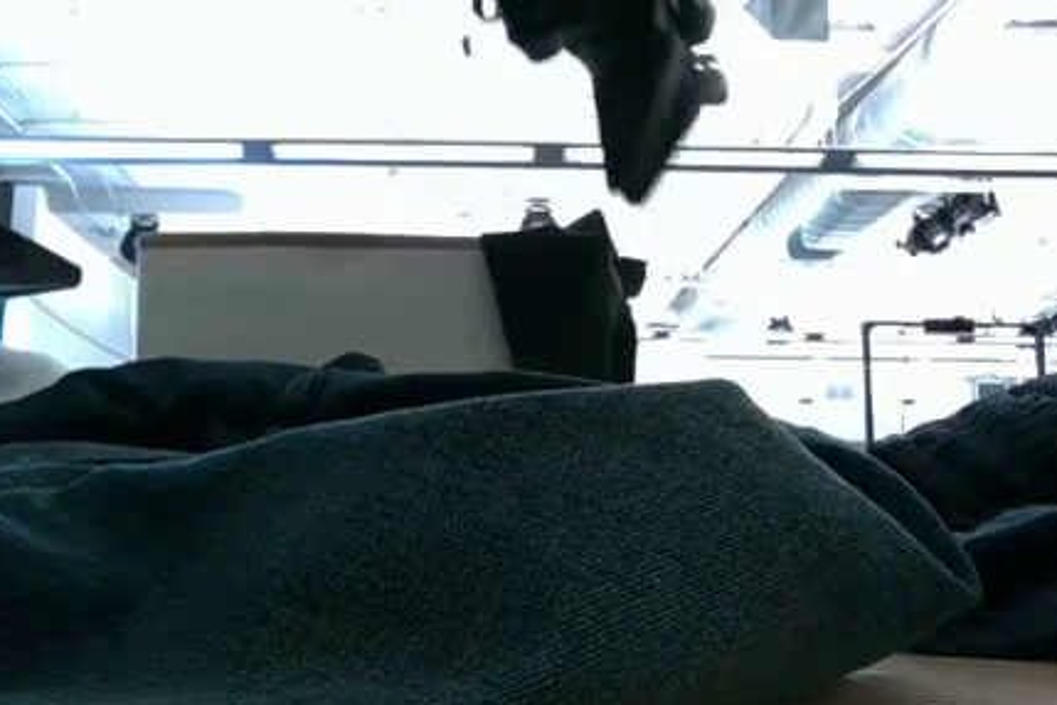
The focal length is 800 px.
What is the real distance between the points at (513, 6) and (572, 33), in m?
0.061
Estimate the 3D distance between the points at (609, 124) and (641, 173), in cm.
4.3
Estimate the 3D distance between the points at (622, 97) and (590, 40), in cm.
3.2
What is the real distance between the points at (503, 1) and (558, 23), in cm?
3.4
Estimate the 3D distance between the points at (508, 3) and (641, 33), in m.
0.095
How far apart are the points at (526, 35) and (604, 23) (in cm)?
8.1
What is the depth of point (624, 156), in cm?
41.6
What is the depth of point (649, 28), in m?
0.377
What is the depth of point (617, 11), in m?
0.383
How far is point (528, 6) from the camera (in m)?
0.433
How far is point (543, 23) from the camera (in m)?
0.448
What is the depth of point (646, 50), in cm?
39.5
